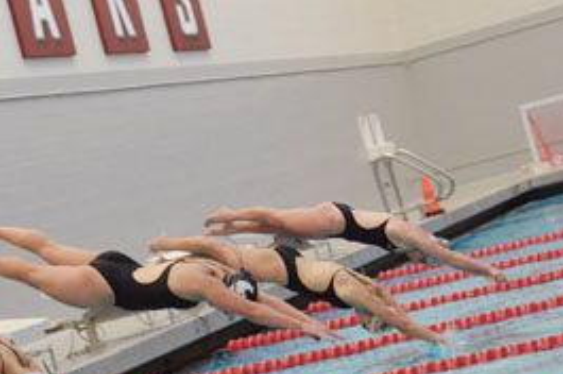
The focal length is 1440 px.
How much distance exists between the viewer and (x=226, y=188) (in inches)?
556

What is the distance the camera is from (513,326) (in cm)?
763

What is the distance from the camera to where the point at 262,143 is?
50.0ft

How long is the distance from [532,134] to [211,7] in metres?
4.32

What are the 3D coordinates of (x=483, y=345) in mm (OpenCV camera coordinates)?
(994, 785, 7217)

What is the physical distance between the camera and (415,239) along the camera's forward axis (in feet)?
26.2

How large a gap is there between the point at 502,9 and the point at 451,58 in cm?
96

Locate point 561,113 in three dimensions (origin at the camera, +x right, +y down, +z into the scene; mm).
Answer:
(3370, -879, 17805)

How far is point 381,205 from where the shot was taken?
18056 millimetres

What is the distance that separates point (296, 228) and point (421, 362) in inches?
50.7

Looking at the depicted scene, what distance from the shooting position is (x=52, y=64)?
1157 cm

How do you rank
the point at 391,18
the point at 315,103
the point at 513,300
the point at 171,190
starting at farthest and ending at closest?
the point at 391,18 → the point at 315,103 → the point at 171,190 → the point at 513,300

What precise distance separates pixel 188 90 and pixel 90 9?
5.60 feet

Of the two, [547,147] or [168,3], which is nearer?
[168,3]

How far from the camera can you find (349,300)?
268 inches

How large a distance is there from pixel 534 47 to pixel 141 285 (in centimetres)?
1388

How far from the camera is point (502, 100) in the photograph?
20.1m

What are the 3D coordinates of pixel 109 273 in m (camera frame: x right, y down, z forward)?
(-0.84, 0.42, 7.00)

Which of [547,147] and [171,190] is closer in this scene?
[171,190]

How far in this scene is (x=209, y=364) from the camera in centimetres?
906

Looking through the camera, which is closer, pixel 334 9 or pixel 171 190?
pixel 171 190

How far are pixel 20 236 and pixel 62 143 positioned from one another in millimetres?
3777

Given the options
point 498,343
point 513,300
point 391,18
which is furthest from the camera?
point 391,18
